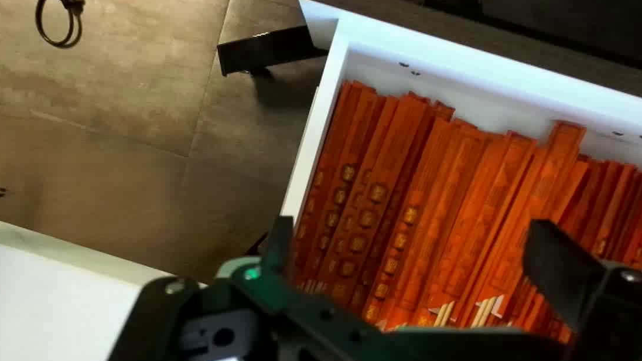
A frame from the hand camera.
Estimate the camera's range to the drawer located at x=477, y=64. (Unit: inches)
13.5in.
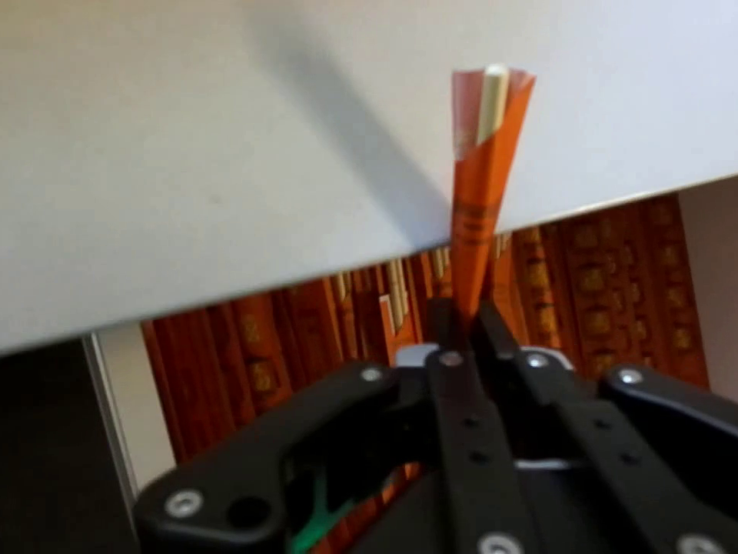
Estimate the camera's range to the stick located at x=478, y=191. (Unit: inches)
5.2in.
